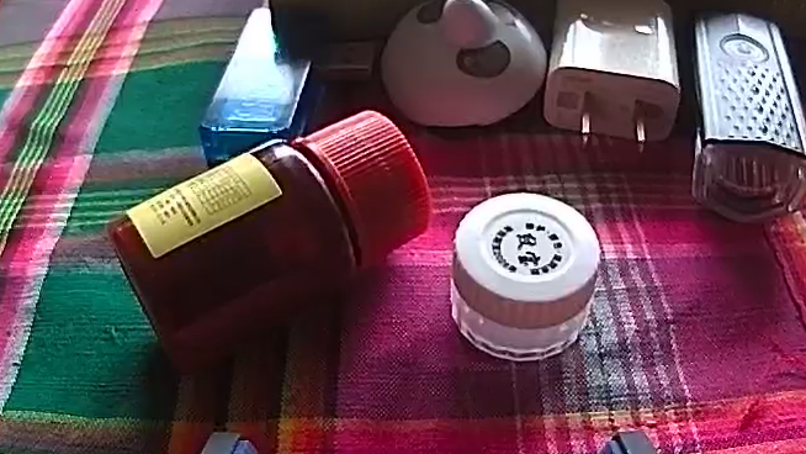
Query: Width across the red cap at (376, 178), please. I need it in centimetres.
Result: 1.6
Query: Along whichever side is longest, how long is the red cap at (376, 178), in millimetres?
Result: 26
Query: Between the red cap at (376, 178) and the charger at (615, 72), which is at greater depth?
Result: charger
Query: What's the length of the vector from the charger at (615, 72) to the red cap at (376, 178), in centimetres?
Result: 7.0
